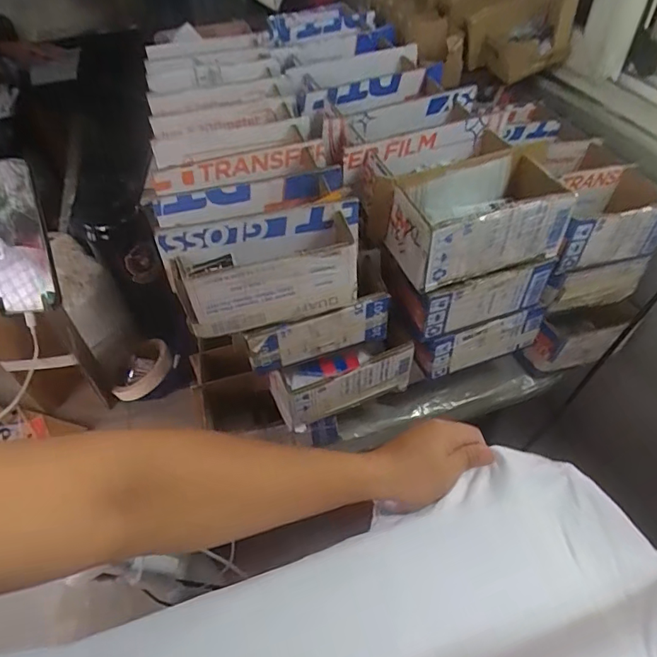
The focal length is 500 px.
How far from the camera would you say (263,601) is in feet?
1.332

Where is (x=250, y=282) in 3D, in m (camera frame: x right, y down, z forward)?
(-0.065, -0.038, 0.413)

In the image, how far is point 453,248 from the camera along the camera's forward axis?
0.448 meters

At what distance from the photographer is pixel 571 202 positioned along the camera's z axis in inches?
17.98

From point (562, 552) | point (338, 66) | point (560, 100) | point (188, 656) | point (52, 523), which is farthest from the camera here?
point (560, 100)

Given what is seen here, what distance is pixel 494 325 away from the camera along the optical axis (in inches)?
22.56

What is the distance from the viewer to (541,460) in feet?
1.575

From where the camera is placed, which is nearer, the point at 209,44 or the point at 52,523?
the point at 52,523

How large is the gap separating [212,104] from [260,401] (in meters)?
0.391

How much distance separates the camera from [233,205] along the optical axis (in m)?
0.489

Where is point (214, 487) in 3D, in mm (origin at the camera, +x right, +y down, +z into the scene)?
(-81, 113, 353)

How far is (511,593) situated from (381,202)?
0.361 m

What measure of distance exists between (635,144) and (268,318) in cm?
54.5

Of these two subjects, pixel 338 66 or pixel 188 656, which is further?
pixel 338 66

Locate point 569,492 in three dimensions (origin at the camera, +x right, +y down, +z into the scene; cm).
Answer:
(22.3, 15.1, 45.9)

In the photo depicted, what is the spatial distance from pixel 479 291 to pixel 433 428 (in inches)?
5.93

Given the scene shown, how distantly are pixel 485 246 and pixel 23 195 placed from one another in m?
0.501

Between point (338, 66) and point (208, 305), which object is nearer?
point (208, 305)

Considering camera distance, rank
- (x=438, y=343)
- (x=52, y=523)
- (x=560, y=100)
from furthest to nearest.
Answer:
(x=560, y=100), (x=438, y=343), (x=52, y=523)

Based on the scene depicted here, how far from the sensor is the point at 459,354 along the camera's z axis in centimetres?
59.0

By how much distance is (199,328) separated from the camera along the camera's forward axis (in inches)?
17.36

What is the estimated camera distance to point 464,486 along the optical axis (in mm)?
463

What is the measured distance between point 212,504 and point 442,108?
20.14 inches
